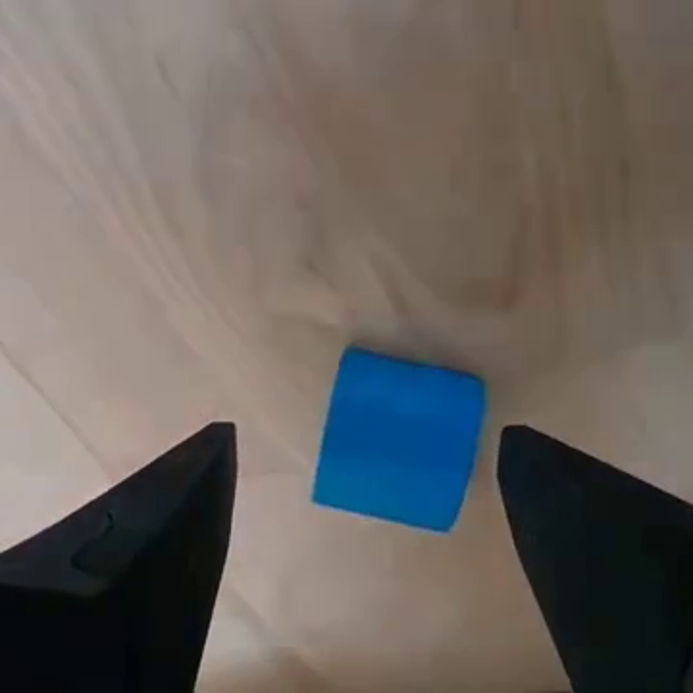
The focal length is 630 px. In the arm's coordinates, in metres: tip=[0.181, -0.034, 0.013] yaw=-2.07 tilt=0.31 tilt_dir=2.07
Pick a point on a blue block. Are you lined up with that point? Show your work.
Blue block: at (399, 437)
Spot straight below the gripper: (375, 429)
Gap right in the picture ≈ 0.005 m
Gap up in the picture ≈ -0.001 m
Picture right, in the arm's axes = (cos(yaw), sin(yaw)) = (cos(-2.07), sin(-2.07)) = (-0.479, -0.878)
Picture up, in the arm's axes = (-sin(yaw), cos(yaw)) = (0.878, -0.479)
Move = gap right * picture right + gap up * picture up = 0.005 * (-0.479, -0.878) + (-0.001) * (0.878, -0.479) = (-0.003, -0.004) m
Goal = tip + move = (0.181, -0.034) + (-0.003, -0.004) = (0.178, -0.038) m
Length of the move = sqrt((-0.003)^2 + (-0.004)^2) = 0.005 m
Lined up (within 0.02 m)? 0.005 < 0.02, so yes
